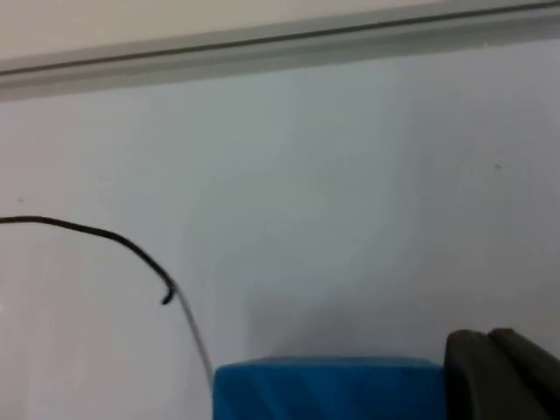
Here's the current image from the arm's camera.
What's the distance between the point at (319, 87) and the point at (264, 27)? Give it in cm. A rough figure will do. 3 cm
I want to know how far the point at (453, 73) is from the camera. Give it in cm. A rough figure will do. 19 cm
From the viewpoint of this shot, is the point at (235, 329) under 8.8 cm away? no
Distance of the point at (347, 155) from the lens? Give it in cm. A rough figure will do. 19 cm
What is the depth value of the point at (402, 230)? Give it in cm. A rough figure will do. 18 cm
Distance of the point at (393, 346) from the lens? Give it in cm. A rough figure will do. 17 cm
